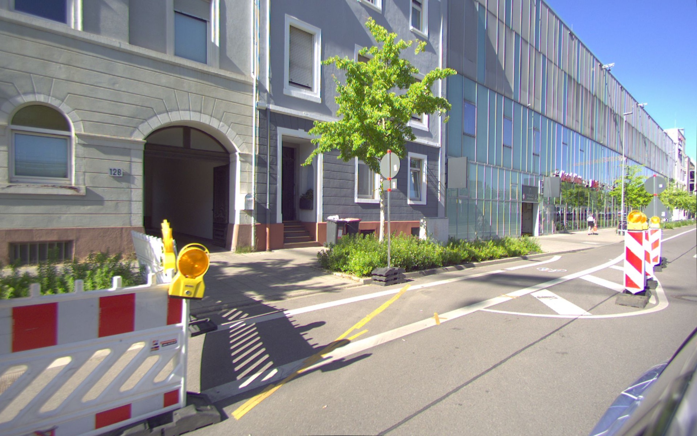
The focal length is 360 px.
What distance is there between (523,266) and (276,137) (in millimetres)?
8785

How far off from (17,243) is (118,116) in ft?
11.5

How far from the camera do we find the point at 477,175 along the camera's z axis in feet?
69.4

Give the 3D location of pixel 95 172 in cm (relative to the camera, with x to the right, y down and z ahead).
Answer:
(-594, -97, 863)

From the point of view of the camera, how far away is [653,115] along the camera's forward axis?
5868 centimetres

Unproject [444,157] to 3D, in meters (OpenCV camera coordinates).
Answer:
(5.14, -2.74, 18.35)

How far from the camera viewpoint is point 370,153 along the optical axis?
378 inches

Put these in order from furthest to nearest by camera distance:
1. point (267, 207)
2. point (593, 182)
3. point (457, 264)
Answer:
point (593, 182)
point (267, 207)
point (457, 264)

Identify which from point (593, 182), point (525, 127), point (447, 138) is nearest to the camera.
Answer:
point (447, 138)

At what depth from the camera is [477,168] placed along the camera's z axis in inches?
835

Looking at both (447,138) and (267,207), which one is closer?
(267,207)

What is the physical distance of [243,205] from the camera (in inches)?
438

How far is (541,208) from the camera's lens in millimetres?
27802

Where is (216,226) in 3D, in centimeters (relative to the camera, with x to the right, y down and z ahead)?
(-440, 42, 1250)

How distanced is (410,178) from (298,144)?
5650 mm

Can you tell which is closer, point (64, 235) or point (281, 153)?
point (64, 235)

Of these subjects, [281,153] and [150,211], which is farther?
[150,211]

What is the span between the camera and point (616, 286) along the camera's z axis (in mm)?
7981

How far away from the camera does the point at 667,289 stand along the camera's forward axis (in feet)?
25.2

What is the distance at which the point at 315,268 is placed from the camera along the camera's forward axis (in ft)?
29.6

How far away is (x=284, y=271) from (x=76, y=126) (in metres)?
5.80

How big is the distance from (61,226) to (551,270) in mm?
12605

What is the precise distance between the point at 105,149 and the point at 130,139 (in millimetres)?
590
